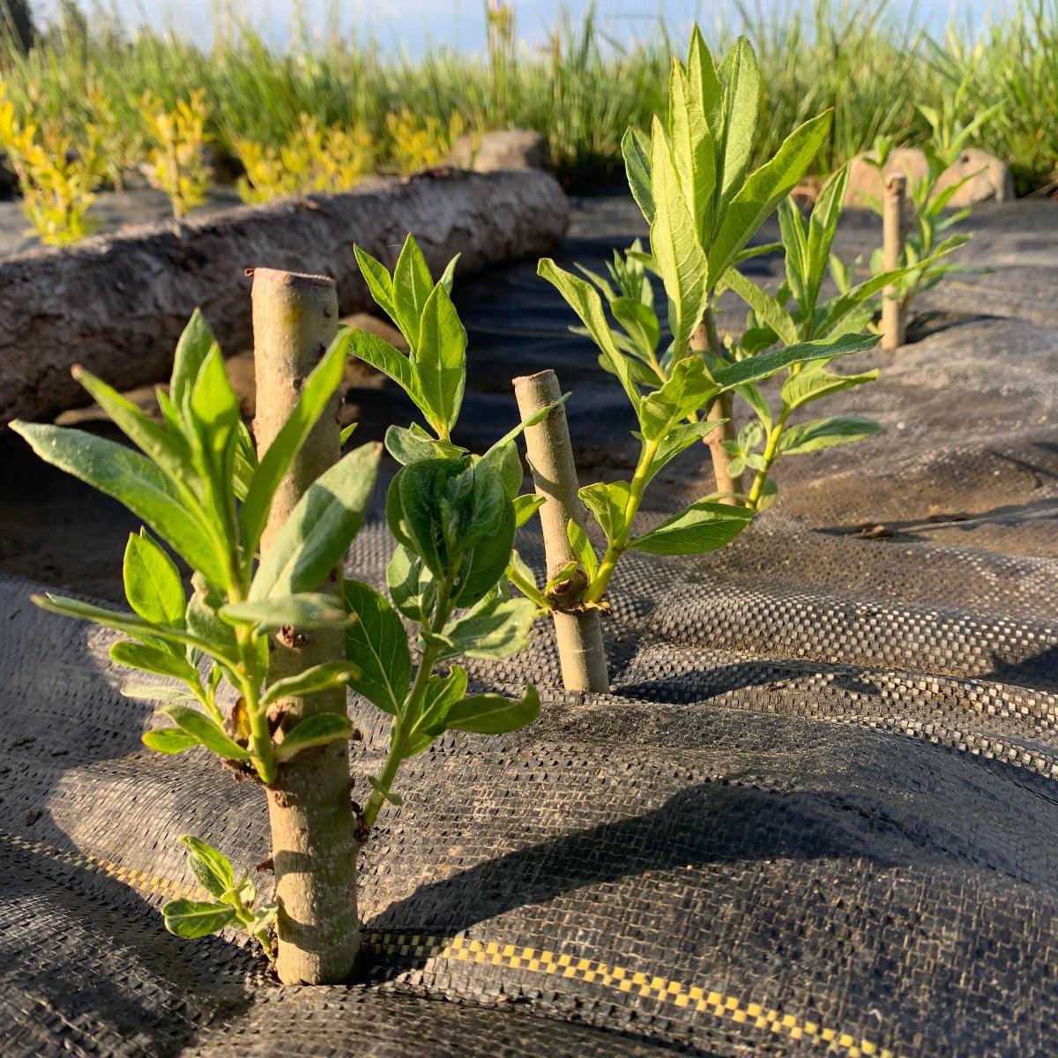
[INFO] farther item, the young shoot at (689, 277) vs the small leaf cluster at (438, 536): the young shoot
[INFO] the young shoot at (689, 277) aperture needed: 10 cm
[INFO] larger by longest dimension, the small leaf cluster at (438, 536) vs the wooden stake at (316, 771): the wooden stake
[INFO] estimated depth of the wooden stake at (316, 771): 40 cm
[INFO] width across the wooden stake at (316, 771): 2 cm
